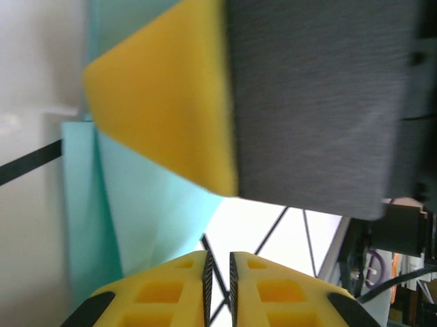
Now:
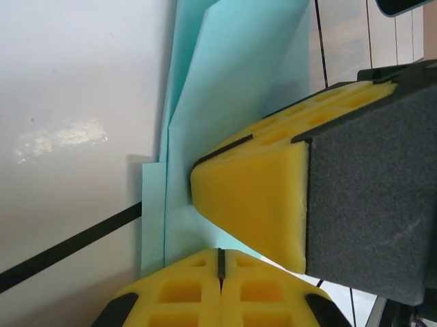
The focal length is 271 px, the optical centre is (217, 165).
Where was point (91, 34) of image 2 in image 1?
out of view
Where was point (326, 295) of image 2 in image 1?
on the gripper
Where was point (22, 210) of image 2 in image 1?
out of view
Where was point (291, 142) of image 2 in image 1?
moved
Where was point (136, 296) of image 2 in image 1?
on the gripper
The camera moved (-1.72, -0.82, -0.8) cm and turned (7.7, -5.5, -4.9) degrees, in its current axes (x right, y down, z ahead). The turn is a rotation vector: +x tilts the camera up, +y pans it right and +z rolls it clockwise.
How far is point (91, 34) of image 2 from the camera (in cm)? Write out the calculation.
Same point in image 1: out of view, so can't triangulate
Depth by eye ~ 6.7 cm
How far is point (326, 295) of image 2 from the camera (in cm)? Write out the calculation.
Same point in image 1: it moves with the camera, so can't triangulate
Depth by eye ~ 6.4 cm
